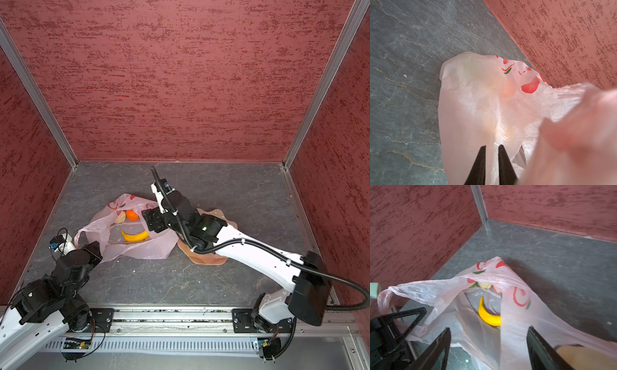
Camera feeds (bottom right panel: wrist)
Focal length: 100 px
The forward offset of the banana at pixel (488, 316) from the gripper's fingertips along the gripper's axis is 7.3 inches.
